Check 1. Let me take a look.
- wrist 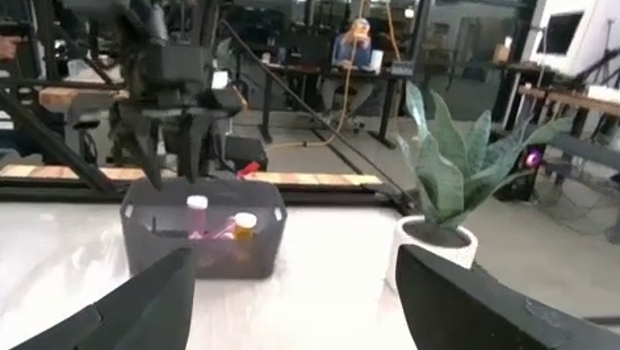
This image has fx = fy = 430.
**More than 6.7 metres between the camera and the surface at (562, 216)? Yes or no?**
no

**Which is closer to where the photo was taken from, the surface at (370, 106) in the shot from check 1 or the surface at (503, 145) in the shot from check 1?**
surface at (503, 145) in the shot from check 1

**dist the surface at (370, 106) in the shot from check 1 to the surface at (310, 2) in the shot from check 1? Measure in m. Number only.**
1.02

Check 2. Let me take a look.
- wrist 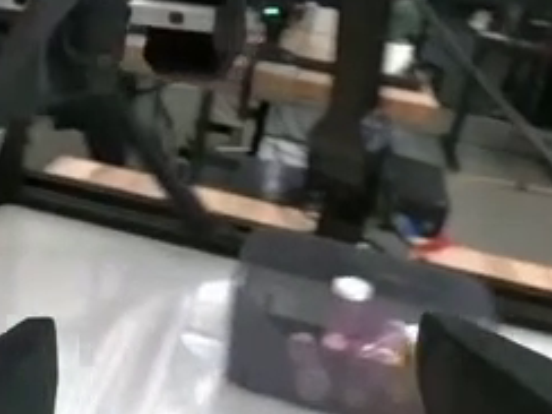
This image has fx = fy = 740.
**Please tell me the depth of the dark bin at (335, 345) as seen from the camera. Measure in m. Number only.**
0.56

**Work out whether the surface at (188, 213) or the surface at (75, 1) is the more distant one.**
surface at (188, 213)

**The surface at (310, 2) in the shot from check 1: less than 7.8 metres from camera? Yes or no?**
yes

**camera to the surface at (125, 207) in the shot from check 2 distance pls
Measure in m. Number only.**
0.82

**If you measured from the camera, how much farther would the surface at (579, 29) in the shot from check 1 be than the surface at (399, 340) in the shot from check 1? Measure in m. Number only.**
2.91

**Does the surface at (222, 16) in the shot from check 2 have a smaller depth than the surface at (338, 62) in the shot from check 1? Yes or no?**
yes

